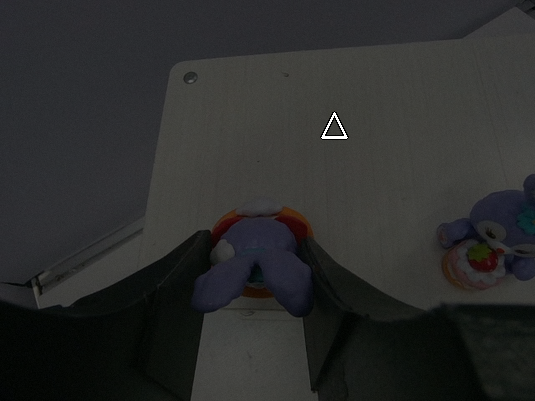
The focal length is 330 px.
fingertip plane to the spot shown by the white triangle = 0.111m.
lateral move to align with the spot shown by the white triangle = Right by 0.052m.
